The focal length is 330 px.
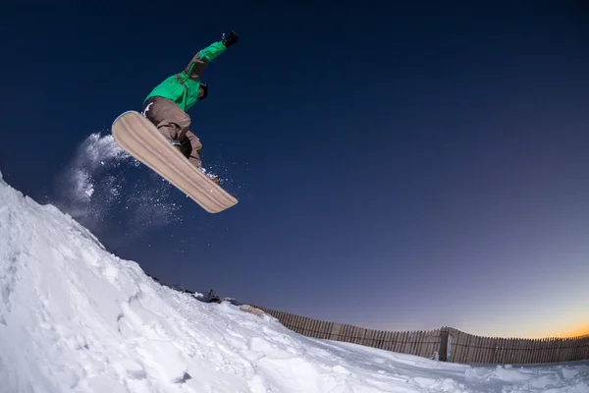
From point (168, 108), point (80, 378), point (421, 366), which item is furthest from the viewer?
point (421, 366)

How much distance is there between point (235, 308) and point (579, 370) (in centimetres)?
535

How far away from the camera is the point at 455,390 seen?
3764mm

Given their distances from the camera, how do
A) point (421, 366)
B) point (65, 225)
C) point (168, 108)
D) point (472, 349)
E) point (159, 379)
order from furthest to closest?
point (472, 349) > point (421, 366) > point (168, 108) > point (65, 225) > point (159, 379)

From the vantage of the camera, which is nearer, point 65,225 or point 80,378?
point 80,378

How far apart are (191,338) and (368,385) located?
190 cm

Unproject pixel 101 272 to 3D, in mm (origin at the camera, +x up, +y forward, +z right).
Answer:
(-779, 3418, -1974)

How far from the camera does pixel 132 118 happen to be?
4508 millimetres

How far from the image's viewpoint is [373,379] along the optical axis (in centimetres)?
378

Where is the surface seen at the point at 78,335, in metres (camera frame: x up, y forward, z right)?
(-1.01, 2.42, -1.57)

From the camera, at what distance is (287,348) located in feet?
14.1

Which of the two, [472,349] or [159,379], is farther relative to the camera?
[472,349]

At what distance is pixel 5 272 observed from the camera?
2383mm

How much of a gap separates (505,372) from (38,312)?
5.32 meters

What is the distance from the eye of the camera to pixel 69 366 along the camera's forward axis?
212cm

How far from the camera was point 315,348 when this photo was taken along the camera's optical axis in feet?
16.5

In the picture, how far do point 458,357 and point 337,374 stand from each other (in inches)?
272

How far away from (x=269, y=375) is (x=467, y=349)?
25.7ft

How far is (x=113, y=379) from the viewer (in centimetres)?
223

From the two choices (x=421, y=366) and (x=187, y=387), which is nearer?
(x=187, y=387)

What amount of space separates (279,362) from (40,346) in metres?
2.27

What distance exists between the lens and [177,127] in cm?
500

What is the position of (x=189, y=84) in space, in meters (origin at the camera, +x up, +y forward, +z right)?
(1.76, 5.27, -1.65)
